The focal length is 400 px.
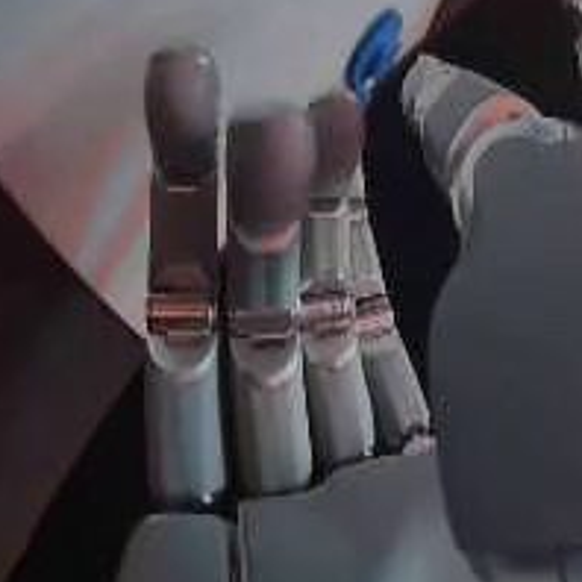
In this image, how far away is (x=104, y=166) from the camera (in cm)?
15.1

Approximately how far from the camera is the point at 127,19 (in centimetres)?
11.4

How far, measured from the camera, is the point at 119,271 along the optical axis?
211 mm

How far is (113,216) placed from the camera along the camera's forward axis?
17.6 cm

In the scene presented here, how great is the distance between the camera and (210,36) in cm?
14.9
